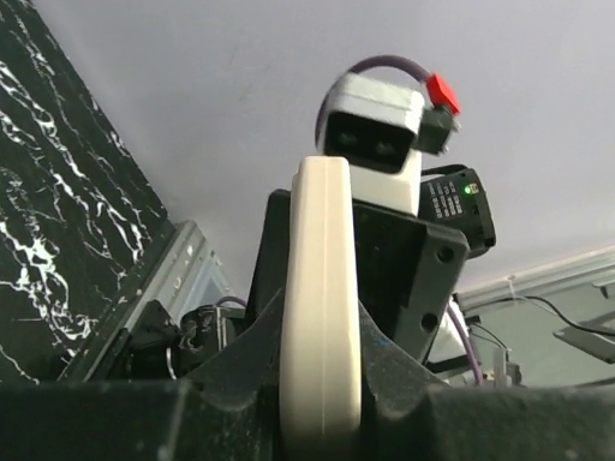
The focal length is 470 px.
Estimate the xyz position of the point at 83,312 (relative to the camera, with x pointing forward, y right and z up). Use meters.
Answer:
(0.491, -0.232, -0.085)

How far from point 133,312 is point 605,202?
0.68 metres

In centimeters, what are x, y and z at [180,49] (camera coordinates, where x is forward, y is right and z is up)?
(60.9, -16.1, 23.0)

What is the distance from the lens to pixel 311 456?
70mm

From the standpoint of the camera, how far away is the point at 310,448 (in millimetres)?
70

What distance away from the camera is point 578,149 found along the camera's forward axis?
638 mm

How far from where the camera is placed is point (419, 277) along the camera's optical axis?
216 millimetres

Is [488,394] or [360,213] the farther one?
[360,213]

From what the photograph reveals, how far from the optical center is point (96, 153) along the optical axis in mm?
599

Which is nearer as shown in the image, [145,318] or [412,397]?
[412,397]

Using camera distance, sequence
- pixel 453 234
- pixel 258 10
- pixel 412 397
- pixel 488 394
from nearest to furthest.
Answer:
pixel 488 394 < pixel 412 397 < pixel 453 234 < pixel 258 10

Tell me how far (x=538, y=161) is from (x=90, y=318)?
60.7cm

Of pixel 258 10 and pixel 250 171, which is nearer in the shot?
pixel 258 10

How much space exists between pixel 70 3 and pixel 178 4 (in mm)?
136

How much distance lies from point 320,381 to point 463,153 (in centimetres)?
63.7

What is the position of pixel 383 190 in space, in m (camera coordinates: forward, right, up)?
(0.235, 0.038, 0.020)

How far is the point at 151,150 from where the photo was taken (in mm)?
686

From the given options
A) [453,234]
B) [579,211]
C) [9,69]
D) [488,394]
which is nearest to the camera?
[488,394]

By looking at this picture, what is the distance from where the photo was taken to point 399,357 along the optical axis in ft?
0.29

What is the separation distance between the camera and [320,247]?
3.53 inches

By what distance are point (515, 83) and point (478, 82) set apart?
1.88 inches

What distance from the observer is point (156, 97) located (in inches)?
25.42

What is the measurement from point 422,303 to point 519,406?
188mm
